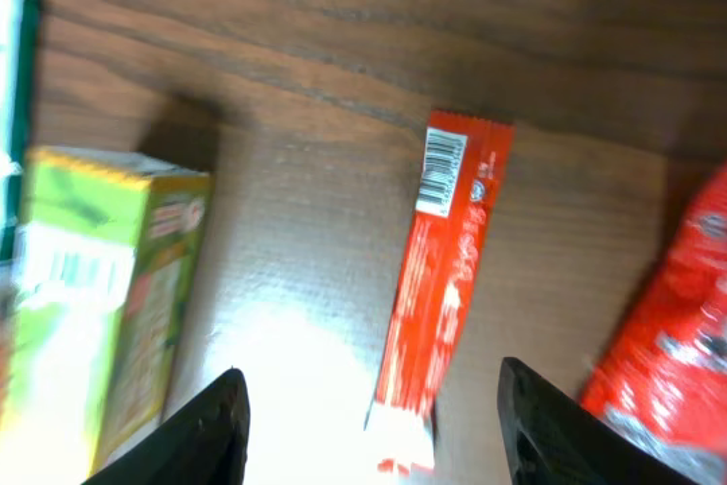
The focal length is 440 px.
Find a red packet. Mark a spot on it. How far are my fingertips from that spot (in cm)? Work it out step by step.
Where the fingertips would meet: at (361, 401), depth ~ 9.5 cm
Red packet: at (469, 142), depth ~ 16.9 cm
Forward = object depth - fingertip depth = 16.9 - 9.5 = 7.4 cm
Right of the fingertips ~ 4.2 cm
Down from the fingertips ~ -7.3 cm
Distance = sqrt(forward**2 + right**2 + down**2) = sqrt(7.4**2 + 4.2**2 + (-7.3)**2) = 11.2 cm
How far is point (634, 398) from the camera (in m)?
0.166
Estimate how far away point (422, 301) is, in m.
0.178
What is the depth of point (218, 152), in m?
0.185
